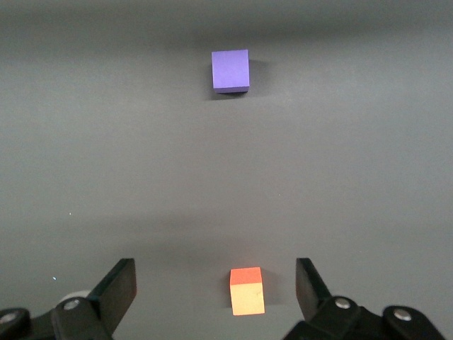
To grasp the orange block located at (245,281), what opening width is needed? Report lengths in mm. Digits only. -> 58
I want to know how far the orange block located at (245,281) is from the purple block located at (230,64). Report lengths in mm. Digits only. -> 394
